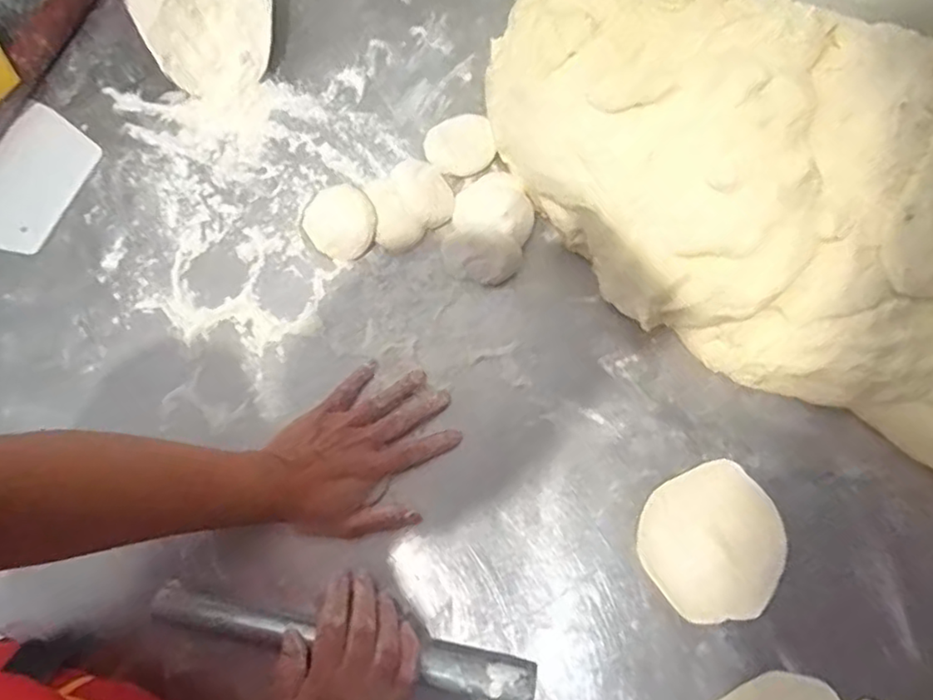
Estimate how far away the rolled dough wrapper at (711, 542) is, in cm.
51.7
